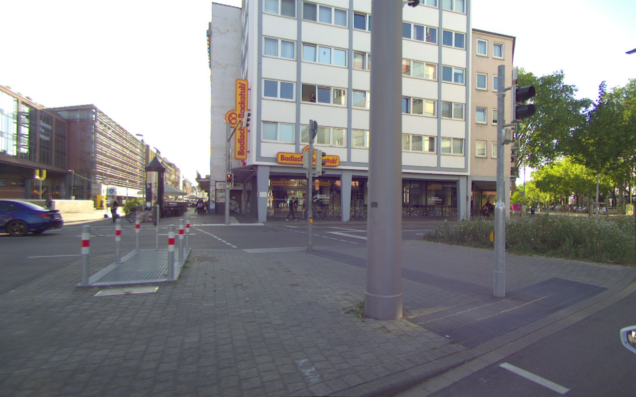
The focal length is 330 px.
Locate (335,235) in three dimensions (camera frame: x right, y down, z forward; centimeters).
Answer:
(71, 154, 1533)

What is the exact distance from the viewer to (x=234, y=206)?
37.0 m

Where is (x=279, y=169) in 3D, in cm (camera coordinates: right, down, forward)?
(-290, -212, 2285)

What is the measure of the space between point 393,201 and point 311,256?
6410mm

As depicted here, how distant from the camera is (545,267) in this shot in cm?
786

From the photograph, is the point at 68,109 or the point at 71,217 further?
the point at 68,109

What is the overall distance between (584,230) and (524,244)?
147 centimetres

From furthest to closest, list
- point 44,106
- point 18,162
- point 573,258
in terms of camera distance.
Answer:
point 44,106 > point 18,162 > point 573,258

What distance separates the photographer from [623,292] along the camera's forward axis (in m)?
6.08

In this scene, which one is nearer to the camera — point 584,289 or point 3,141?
point 584,289

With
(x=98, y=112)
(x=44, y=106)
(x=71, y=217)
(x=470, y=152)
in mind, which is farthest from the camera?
(x=98, y=112)

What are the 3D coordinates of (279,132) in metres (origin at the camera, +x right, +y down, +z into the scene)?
(-2.82, -4.55, 22.58)

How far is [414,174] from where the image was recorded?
27919mm

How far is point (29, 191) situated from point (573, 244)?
77.9 metres

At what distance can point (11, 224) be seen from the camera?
12.7 metres

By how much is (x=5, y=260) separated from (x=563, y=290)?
1435cm

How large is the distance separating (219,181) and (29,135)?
144ft

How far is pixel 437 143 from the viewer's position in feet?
86.0

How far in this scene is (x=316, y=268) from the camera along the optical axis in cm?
846

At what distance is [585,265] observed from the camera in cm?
785

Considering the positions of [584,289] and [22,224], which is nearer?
[584,289]

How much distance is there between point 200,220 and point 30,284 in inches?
637

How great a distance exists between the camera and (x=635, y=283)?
6663 millimetres
